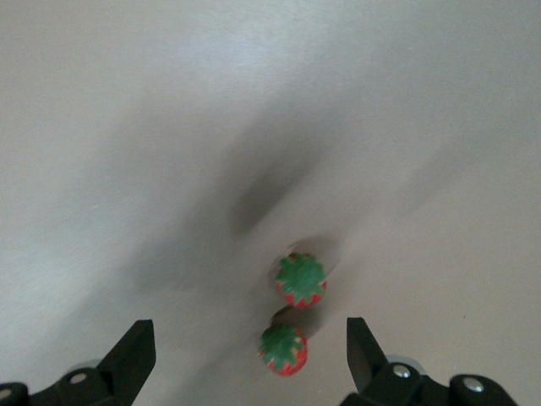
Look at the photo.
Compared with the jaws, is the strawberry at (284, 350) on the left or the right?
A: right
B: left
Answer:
A
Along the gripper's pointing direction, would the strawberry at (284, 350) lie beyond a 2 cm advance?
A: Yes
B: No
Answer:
A
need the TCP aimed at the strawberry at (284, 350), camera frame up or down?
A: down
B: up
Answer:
A
